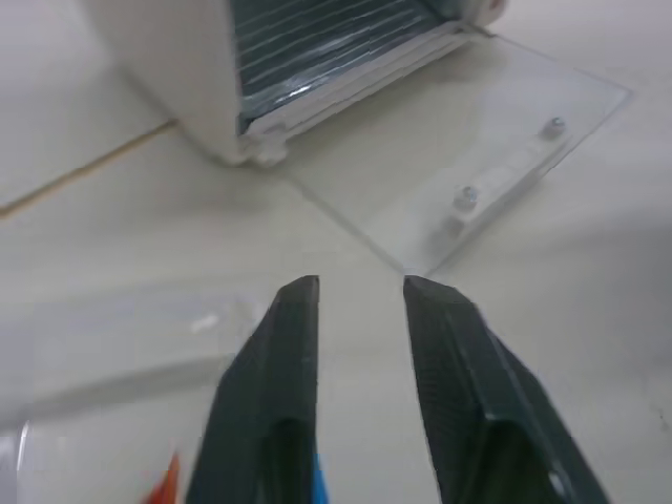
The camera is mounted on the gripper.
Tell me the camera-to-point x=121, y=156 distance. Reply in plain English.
The depth is 302mm.
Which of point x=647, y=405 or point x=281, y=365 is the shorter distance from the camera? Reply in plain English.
Point x=281, y=365 is nearer.
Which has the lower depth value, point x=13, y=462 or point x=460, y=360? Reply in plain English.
Looks like point x=460, y=360.
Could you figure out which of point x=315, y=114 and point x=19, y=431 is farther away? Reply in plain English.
Point x=315, y=114, I'd say.
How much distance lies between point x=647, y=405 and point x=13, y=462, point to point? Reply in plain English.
Roughly 327mm in a straight line.
